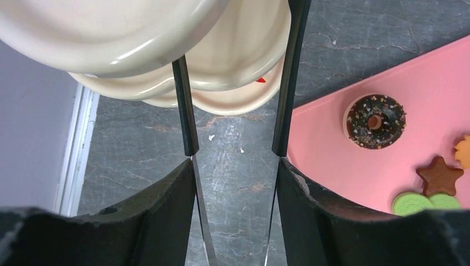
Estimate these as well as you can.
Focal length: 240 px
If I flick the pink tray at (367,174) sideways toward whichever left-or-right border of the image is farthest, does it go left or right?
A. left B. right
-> A
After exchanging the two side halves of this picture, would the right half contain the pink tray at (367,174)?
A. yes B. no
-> B
